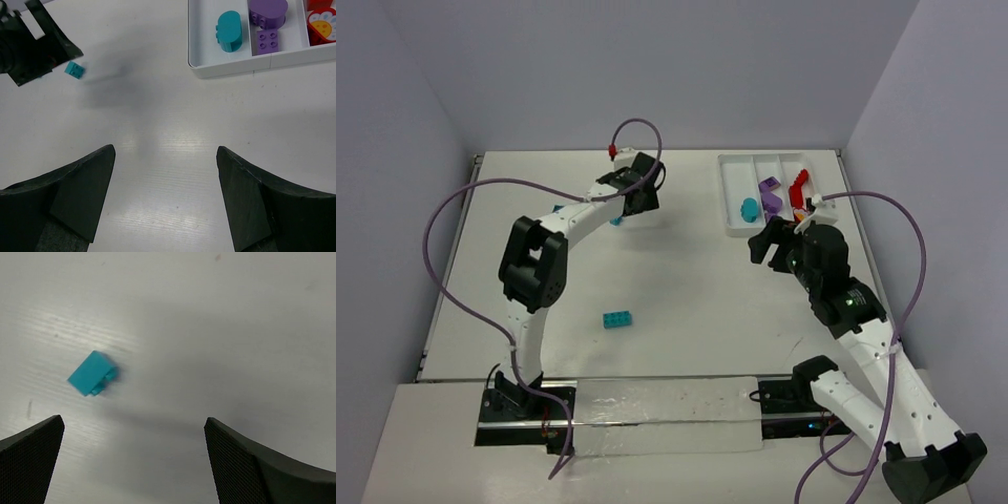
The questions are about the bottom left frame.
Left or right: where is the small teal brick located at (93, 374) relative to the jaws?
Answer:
left
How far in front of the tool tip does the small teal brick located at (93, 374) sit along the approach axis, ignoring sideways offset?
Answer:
approx. 4.9 cm
